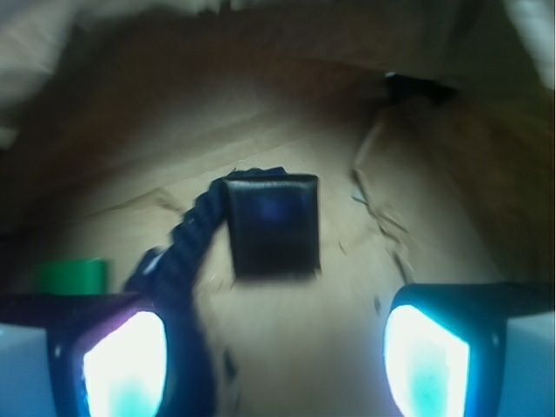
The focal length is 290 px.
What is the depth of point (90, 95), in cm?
11.3
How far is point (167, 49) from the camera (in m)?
0.113
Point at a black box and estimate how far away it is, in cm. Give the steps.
Location: (274, 226)
Edge pixels: (228, 225), (318, 222)
Size in the image = √((318 - 228)² + (225 - 222)²) = 90 px
Physical size ≈ 4.2 cm
Depth = focal length × physical size / size in the image = 290 × 4.2 / 90 = 13.5 cm
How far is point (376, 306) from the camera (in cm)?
14.9
